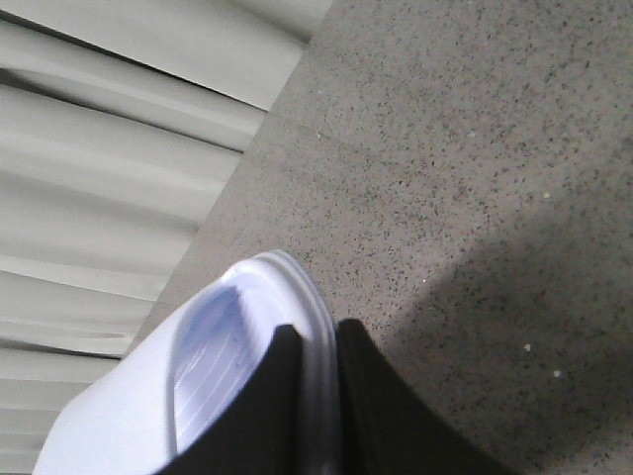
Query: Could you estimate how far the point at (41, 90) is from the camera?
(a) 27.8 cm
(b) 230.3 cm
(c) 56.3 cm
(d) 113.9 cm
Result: c
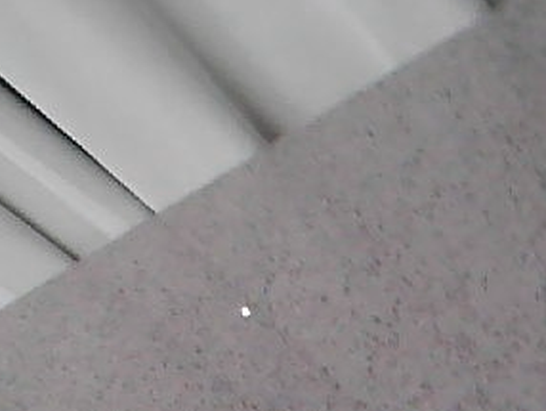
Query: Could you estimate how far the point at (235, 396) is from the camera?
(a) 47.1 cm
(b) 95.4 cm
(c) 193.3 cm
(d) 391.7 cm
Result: a
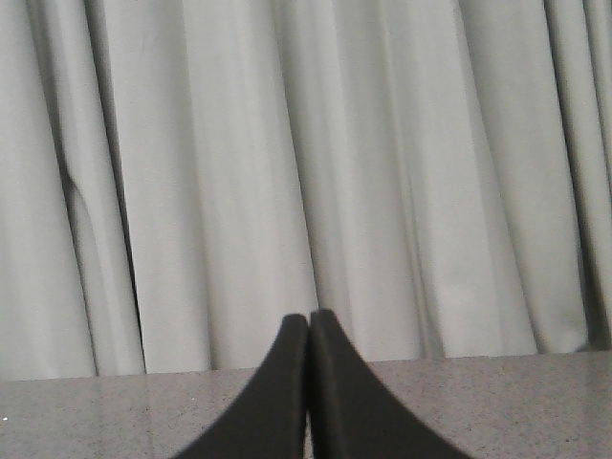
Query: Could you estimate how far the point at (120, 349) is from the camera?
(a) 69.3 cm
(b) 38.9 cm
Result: a
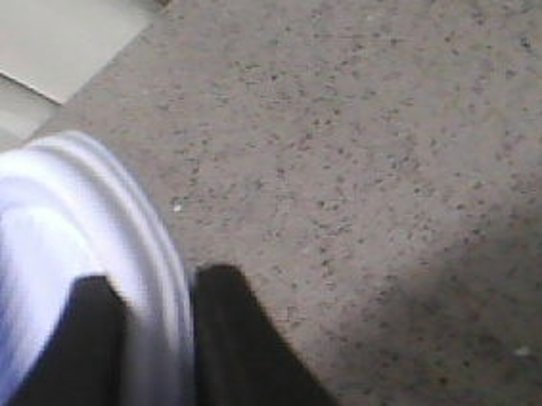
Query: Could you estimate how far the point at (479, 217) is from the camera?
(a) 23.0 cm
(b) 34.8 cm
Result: b
